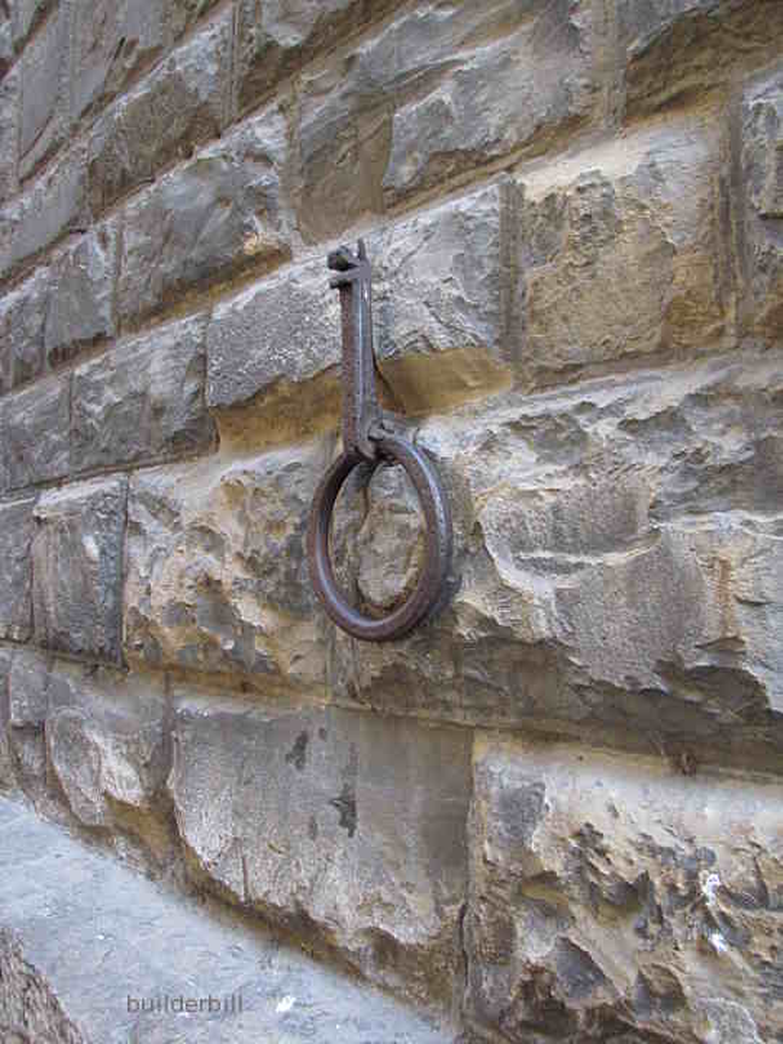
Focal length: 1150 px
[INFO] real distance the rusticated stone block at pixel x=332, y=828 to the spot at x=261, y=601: 0.30 m
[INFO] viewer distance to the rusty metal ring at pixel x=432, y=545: 1.22 m
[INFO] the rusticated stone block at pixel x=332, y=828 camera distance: 1.39 m
